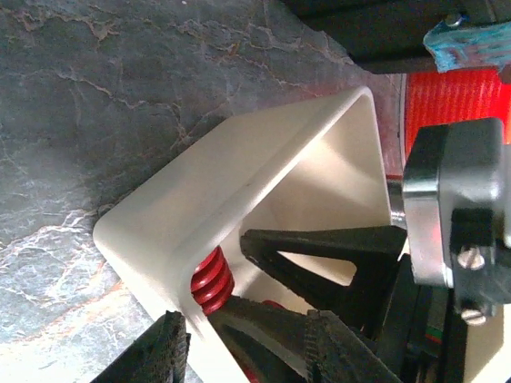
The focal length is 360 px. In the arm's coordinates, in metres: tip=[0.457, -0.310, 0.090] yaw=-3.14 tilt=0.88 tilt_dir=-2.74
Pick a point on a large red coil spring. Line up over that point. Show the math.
Large red coil spring: pixel (212, 281)
Spot straight below the gripper: (113, 284)
Error right in the picture: about 0.022 m
Error up in the picture: about 0.004 m
Picture right, in the arm's axes = (cos(yaw), sin(yaw)) = (cos(-3.14), sin(-3.14)) = (-1.000, -0.002)
Picture up, in the arm's axes = (-sin(yaw), cos(yaw)) = (0.002, -1.000)
Move = error right * picture right + error up * picture up = 0.022 * (-1.000, -0.002) + 0.004 * (0.002, -1.000) = (-0.022, -0.004) m
New position = tip + move = (0.457, -0.310) + (-0.022, -0.004) = (0.435, -0.314) m
Length of the move = sqrt((-0.022)^2 + (-0.004)^2) = 0.022 m
Lined up before moving (within 0.02 m)? 0.022 >= 0.02, so no
